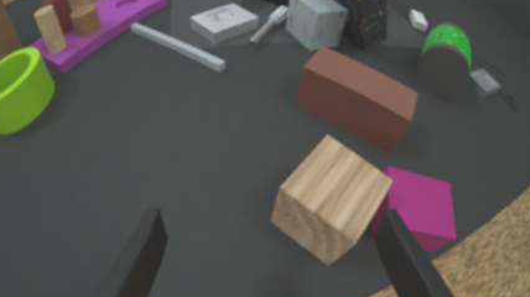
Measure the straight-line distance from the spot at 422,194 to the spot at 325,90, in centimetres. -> 12.1 centimetres
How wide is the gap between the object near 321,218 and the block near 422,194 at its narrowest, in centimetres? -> 0.8 centimetres
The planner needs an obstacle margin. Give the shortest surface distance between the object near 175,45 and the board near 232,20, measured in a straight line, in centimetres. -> 2.9 centimetres
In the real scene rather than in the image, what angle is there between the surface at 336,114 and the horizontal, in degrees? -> 90 degrees
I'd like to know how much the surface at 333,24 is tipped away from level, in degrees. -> 90 degrees
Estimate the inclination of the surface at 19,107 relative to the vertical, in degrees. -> 0 degrees
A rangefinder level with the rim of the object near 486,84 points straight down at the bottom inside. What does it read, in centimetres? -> 0.8 centimetres
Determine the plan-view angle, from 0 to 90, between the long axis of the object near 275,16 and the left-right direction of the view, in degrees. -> 66 degrees
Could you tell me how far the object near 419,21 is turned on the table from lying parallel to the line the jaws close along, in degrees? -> 74 degrees
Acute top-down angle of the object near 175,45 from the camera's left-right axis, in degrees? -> 35 degrees
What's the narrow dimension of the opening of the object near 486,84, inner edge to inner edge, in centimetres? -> 3.5 centimetres
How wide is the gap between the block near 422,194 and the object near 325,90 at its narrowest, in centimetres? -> 3.8 centimetres
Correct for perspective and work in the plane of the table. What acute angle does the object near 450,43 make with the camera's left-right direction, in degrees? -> 56 degrees
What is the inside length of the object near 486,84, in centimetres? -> 6.0 centimetres
